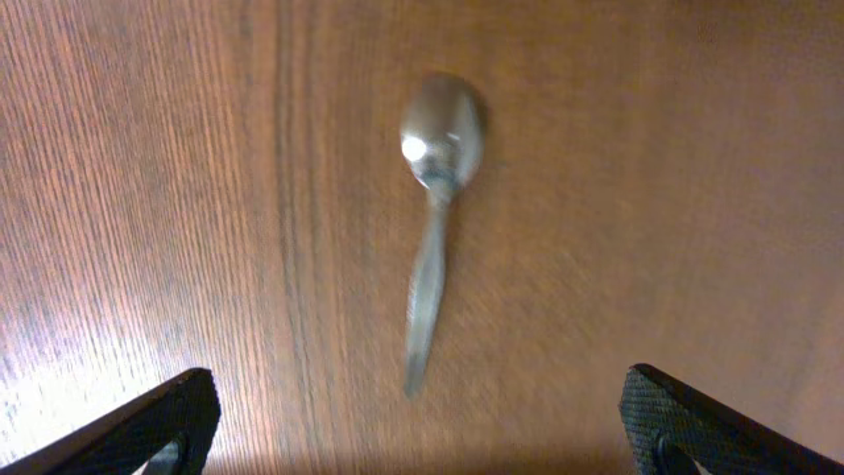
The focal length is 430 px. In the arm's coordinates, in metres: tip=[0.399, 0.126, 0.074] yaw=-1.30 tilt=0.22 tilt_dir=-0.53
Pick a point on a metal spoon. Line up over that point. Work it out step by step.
Metal spoon: pixel (441, 127)
Spot straight below the gripper: (389, 260)
Error right in the picture ≈ 0.020 m
Error up in the picture ≈ 0.053 m
Picture right, in the arm's axes = (cos(yaw), sin(yaw)) = (cos(-1.30), sin(-1.30)) = (0.267, -0.964)
Picture up, in the arm's axes = (-sin(yaw), cos(yaw)) = (0.964, 0.267)
Move = error right · picture right + error up · picture up = 0.020 · (0.267, -0.964) + 0.053 · (0.964, 0.267) = (0.056, -0.005) m
Target = tip + move = (0.399, 0.126) + (0.056, -0.005) = (0.455, 0.121) m
Length of the move = √(0.056² + (-0.005)²) = 0.056 m
Lined up already (within 0.02 m)? 0.056 ≥ 0.02, so no
